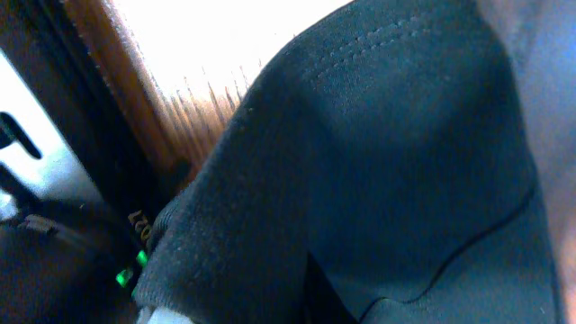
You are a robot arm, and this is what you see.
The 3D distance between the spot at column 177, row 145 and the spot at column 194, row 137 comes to 1 cm.
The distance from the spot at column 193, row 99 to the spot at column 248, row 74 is 2 cm.
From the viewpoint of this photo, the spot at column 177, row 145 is 11 cm away.
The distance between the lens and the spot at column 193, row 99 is 10 cm.
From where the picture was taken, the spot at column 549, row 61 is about 8 cm away.
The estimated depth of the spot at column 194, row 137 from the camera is 11 cm.
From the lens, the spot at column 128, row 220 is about 10 cm away.
